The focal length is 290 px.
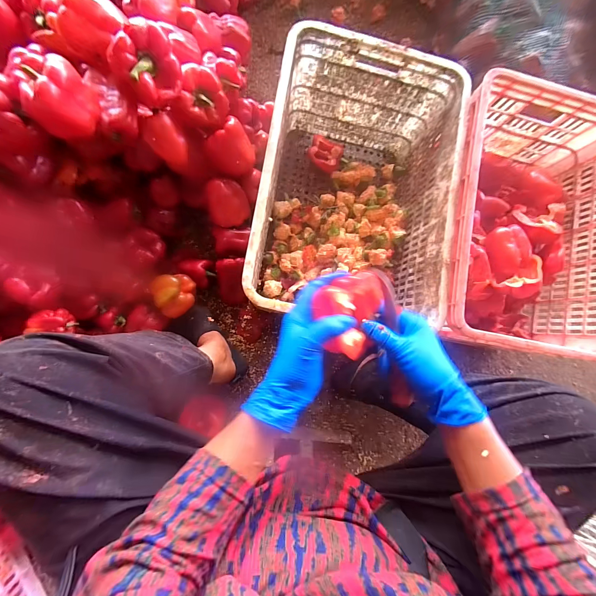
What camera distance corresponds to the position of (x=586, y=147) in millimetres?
650

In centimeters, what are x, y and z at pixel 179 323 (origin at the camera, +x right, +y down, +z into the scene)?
(-27.1, 5.8, 65.5)

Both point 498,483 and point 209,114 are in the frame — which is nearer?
point 498,483

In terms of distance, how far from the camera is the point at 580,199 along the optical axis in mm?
654

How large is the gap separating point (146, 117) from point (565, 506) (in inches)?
32.69

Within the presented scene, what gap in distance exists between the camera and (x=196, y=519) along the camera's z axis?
25.8cm

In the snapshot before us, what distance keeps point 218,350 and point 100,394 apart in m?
0.289

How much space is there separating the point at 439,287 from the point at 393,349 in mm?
242

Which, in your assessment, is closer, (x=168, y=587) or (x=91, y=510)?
(x=168, y=587)

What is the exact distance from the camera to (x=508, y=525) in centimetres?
27.1

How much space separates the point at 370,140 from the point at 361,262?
1.157 ft

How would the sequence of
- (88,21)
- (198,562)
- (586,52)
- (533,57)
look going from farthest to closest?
(586,52)
(533,57)
(88,21)
(198,562)

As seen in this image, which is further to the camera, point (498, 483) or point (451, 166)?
point (451, 166)

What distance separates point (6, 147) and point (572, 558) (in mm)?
856

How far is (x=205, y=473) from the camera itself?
274mm

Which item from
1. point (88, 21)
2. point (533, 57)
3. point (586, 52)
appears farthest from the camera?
point (586, 52)

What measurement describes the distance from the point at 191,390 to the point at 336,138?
0.720 meters

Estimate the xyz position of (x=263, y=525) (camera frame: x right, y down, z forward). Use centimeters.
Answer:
(-3.9, 25.6, 32.3)

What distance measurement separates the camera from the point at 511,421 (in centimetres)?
37.3

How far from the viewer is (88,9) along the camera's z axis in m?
0.447

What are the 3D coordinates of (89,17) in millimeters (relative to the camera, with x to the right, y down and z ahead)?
(-328, -440, 449)

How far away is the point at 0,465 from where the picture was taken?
0.247 m

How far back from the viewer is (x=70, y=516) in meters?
0.269
